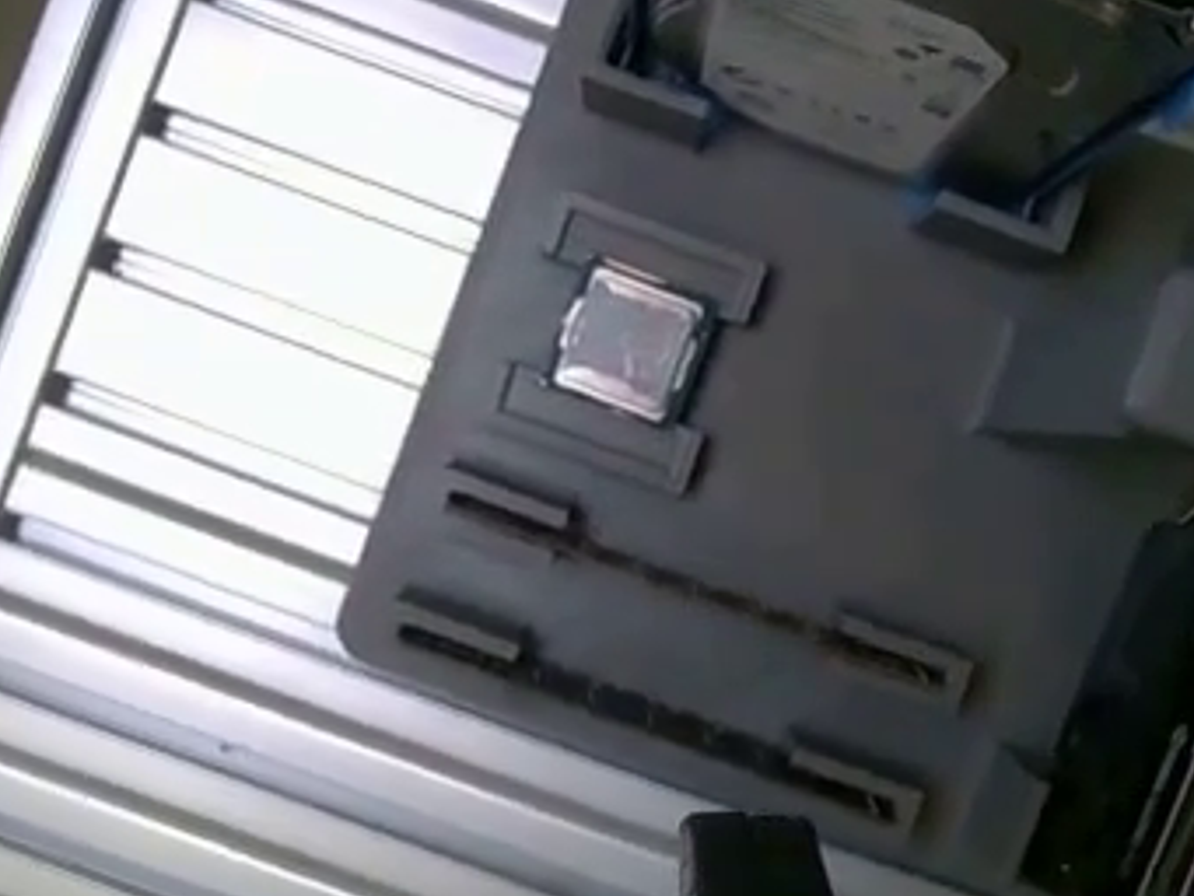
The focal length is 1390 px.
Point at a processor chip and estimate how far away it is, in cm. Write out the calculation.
Location: (628, 348)
Edge pixels: (565, 317), (691, 368)
Size in the image = sqrt((691 - 565)**2 + (368 - 317)**2) = 136 px
True size ~ 3.5 cm
Distance from the camera = focal length * true size / size in the image = 1390 * 3.5 / 136 = 35.8 cm
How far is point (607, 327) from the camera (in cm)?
35.9
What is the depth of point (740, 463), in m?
0.370
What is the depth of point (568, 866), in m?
0.378
